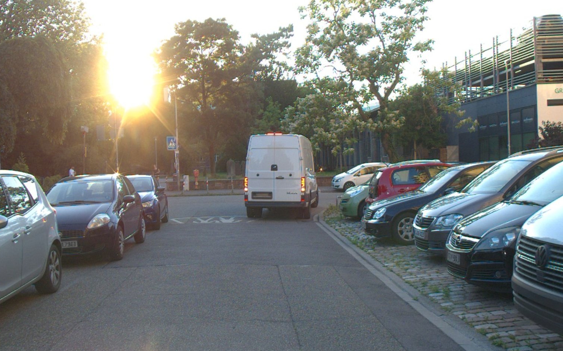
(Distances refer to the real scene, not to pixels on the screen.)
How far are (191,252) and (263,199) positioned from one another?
7157mm

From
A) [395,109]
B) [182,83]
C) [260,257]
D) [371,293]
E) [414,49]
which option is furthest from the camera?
[182,83]

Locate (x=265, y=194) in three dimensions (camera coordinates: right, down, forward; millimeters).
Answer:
(-496, 537, 18251)

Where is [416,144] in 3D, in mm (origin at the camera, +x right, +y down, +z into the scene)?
(11000, -2397, 49143)

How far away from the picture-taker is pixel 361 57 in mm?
36502

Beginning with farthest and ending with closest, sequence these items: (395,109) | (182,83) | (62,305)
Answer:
(182,83) > (395,109) > (62,305)

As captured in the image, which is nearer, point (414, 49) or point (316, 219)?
point (316, 219)

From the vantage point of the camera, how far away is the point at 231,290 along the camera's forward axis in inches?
308

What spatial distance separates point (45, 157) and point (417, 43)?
1019 inches

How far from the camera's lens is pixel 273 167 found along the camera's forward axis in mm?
18214

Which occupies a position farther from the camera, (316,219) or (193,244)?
(316,219)

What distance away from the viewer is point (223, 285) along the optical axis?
8.18m

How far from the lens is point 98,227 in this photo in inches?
401

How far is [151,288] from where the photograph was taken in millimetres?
7927

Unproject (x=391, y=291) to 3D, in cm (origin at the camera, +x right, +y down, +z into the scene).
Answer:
(146, 148, 804)

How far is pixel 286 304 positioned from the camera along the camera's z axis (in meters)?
7.08

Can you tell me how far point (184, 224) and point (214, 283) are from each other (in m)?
9.30

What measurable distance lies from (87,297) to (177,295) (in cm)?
117

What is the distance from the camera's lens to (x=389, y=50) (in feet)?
116

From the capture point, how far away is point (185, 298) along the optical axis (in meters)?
7.23

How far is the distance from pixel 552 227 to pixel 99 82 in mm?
46047

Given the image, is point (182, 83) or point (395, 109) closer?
point (395, 109)

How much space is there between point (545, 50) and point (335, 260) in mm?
37096
